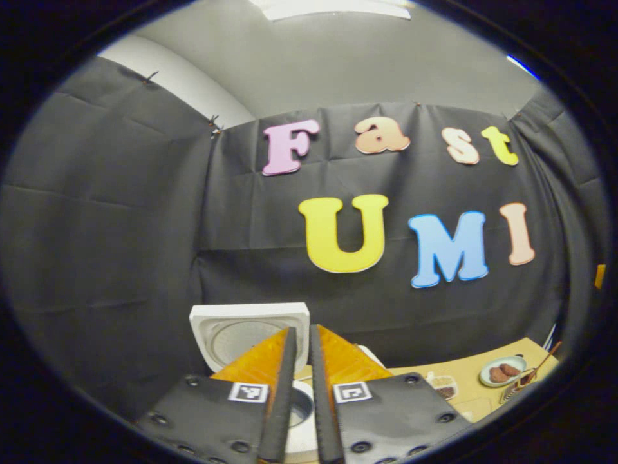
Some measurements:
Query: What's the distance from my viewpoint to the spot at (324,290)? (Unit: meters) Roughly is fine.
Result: Its depth is about 0.78 meters.
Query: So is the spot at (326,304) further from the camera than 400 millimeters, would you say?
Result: Yes.
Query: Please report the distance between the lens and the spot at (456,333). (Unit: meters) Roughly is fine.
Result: I'd say 0.60 meters.
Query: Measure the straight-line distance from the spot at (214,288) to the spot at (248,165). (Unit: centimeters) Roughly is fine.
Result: About 71 centimeters, straight-line.
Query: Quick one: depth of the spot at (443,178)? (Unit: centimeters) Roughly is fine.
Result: Approximately 71 centimeters.
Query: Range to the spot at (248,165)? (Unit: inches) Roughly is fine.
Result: 38 inches.
